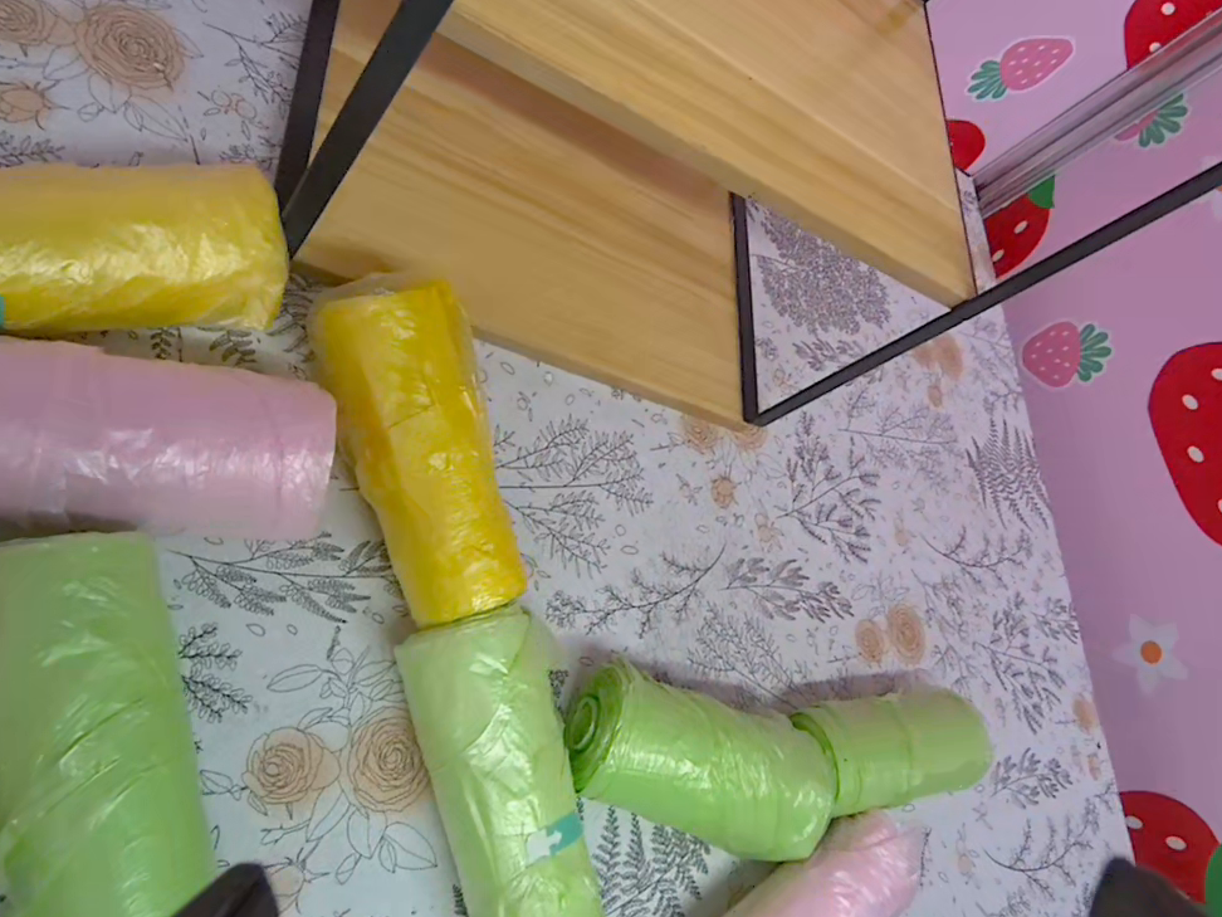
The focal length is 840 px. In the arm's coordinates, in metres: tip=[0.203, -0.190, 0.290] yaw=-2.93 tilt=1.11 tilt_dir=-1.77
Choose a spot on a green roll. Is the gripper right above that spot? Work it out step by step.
Green roll: at (49, 610)
Going straight down, the gripper lands at: (190, 900)
Offset right in the picture ≈ -0.065 m
Offset up in the picture ≈ 0.073 m
Picture right, in the arm's axes = (cos(yaw), sin(yaw)) = (cos(-2.93), sin(-2.93)) = (-0.978, -0.210)
Picture up, in the arm's axes = (-sin(yaw), cos(yaw)) = (0.210, -0.978)
Move = offset right × picture right + offset up × picture up = -0.065 × (-0.978, -0.210) + 0.073 × (0.210, -0.978) = (0.079, -0.058) m
Target = tip + move = (0.203, -0.190) + (0.079, -0.058) = (0.282, -0.248) m
Length of the move = √(0.079² + (-0.058)²) = 0.098 m
Lined up (within 0.02 m)? 0.098 ≥ 0.02, so no
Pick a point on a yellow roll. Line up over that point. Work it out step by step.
Yellow roll: at (8, 248)
Going straight down, the gripper lands at: (190, 900)
Offset right in the picture ≈ -0.109 m
Offset up in the picture ≈ 0.179 m
Picture right, in the arm's axes = (cos(yaw), sin(yaw)) = (cos(-2.93), sin(-2.93)) = (-0.978, -0.210)
Picture up, in the arm's axes = (-sin(yaw), cos(yaw)) = (0.210, -0.978)
Move = offset right × picture right + offset up × picture up = -0.109 × (-0.978, -0.210) + 0.179 × (0.210, -0.978) = (0.144, -0.152) m
Target = tip + move = (0.203, -0.190) + (0.144, -0.152) = (0.347, -0.342) m
Length of the move = √(0.144² + (-0.152)²) = 0.209 m
Already lined up (within 0.02 m)? 0.209 ≥ 0.02, so no
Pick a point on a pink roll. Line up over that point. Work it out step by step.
Pink roll: at (33, 432)
Going straight down, the gripper lands at: (190, 900)
Offset right in the picture ≈ -0.084 m
Offset up in the picture ≈ 0.122 m
Picture right, in the arm's axes = (cos(yaw), sin(yaw)) = (cos(-2.93), sin(-2.93)) = (-0.978, -0.210)
Picture up, in the arm's axes = (-sin(yaw), cos(yaw)) = (0.210, -0.978)
Move = offset right × picture right + offset up × picture up = -0.084 × (-0.978, -0.210) + 0.122 × (0.210, -0.978) = (0.108, -0.102) m
Target = tip + move = (0.203, -0.190) + (0.108, -0.102) = (0.311, -0.292) m
Length of the move = √(0.108² + (-0.102)²) = 0.149 m
Already lined up (within 0.02 m)? 0.149 ≥ 0.02, so no
